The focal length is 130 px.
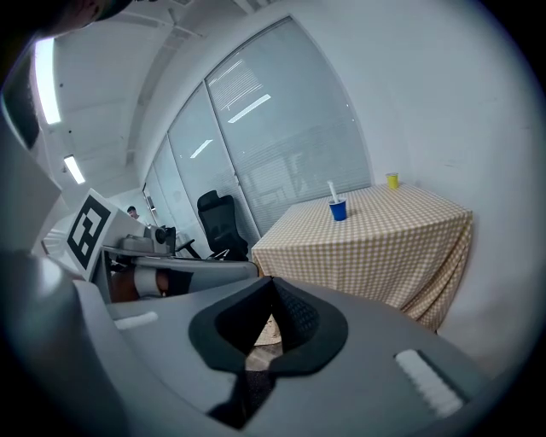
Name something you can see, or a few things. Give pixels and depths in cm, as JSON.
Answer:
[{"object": "cup", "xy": [339, 210], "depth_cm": 45.1}]

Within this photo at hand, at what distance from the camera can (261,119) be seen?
35.16 inches

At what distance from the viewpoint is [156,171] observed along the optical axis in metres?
2.084

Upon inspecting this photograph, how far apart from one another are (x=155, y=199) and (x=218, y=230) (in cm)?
273.5

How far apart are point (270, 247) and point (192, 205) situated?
1817 mm

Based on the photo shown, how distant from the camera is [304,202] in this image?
3.138 ft

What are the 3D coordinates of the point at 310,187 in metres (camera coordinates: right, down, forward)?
(0.287, -0.213, 0.949)

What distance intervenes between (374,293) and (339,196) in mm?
590

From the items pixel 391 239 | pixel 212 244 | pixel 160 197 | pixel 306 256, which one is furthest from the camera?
pixel 160 197

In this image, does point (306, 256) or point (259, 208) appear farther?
point (259, 208)

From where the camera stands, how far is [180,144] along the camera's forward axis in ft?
4.729

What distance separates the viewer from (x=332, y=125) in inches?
28.17

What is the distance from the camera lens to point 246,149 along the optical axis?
41.73 inches

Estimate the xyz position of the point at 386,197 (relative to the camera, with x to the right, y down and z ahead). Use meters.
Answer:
(0.533, -0.083, 0.488)

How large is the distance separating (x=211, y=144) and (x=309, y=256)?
4.679 feet

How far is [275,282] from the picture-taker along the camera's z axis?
0.095 m

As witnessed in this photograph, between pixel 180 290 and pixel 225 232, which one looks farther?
pixel 225 232

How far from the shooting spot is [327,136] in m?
0.761
